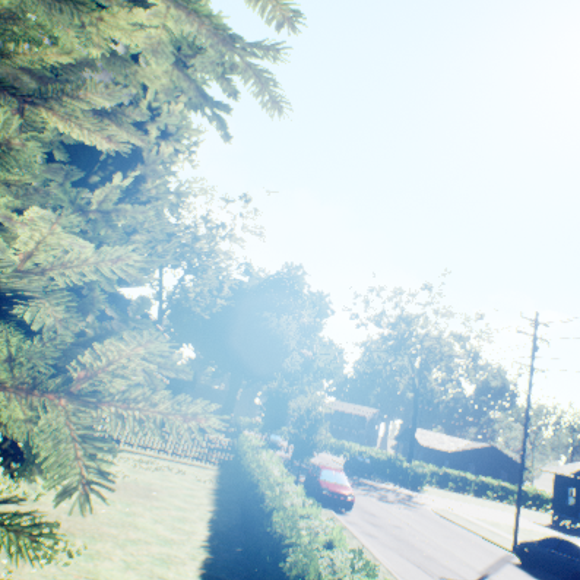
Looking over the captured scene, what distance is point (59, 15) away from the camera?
3.19m

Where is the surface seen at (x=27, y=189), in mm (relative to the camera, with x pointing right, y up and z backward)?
(-2600, 1029, -5044)

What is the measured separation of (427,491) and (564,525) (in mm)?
13080

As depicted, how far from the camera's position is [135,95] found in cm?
779

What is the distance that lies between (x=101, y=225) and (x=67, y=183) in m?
0.53

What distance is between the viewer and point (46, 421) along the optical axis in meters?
2.57

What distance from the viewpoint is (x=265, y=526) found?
10.8 metres

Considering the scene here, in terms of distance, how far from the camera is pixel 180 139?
1482 cm

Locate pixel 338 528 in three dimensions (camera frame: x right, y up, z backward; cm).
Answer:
(88, -406, -811)

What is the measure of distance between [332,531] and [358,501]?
2059 centimetres

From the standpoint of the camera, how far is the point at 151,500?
16495 millimetres

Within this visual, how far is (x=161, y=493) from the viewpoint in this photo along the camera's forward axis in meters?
18.0

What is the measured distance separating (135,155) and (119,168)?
0.74 metres

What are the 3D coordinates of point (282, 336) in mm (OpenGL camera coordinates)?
(-576, -6584, -67970)

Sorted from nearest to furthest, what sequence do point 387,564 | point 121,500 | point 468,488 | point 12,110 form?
point 12,110 < point 387,564 < point 121,500 < point 468,488

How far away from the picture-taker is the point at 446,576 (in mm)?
14636

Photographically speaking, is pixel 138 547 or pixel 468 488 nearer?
pixel 138 547

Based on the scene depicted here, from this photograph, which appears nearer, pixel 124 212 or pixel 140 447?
pixel 124 212

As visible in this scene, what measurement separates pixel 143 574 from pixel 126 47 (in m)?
9.82

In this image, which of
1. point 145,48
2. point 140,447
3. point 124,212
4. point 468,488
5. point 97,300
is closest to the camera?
point 145,48

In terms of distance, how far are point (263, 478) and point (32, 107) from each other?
43.1 ft

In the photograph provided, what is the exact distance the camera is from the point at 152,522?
45.5 ft

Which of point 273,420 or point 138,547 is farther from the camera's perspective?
point 273,420
